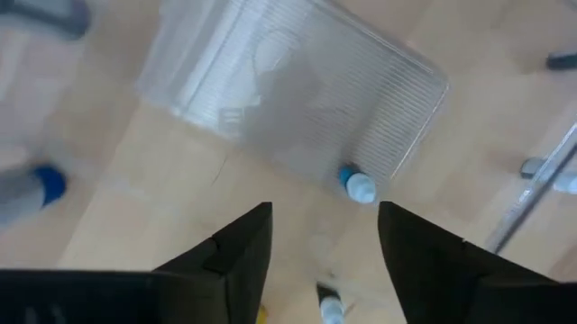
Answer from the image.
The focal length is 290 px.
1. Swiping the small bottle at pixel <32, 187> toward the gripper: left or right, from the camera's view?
right
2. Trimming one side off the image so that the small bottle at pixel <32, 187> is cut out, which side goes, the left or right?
left
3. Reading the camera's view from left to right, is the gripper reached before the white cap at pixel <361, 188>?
yes
